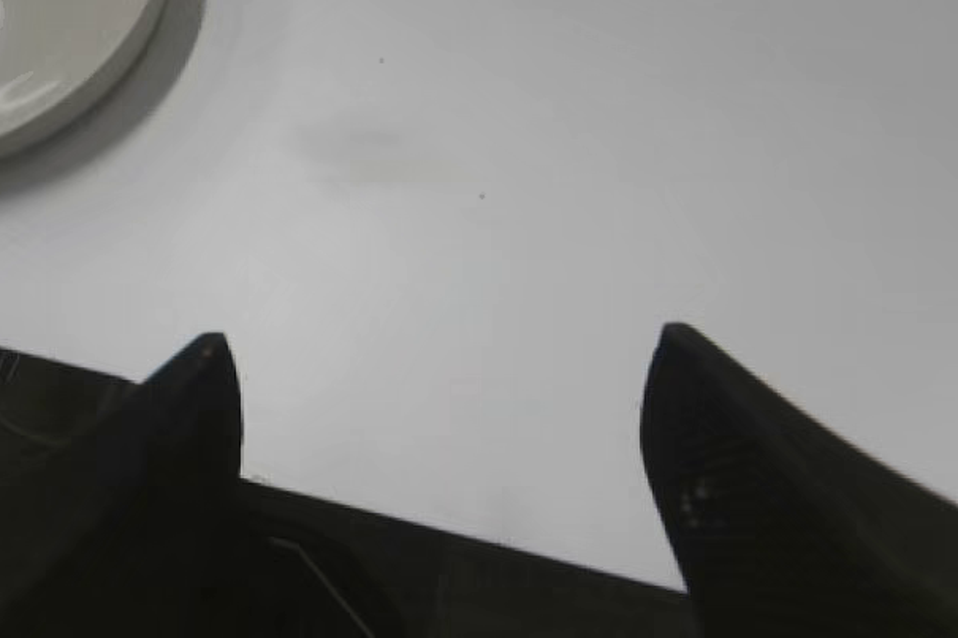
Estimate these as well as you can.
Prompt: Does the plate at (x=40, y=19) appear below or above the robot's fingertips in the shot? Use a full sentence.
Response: In the shot, the plate at (x=40, y=19) is above the robot's fingertips.

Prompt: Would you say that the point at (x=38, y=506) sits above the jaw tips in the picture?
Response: No.

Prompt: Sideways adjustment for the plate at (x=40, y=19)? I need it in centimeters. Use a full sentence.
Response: For the fingers to line up with the plate at (x=40, y=19), the hand should shift 17.2 centimeters left.

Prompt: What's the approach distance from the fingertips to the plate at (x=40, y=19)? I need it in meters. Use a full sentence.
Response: The along-axis distance from the fingertips to the plate at (x=40, y=19) works out to 0.252 meters.

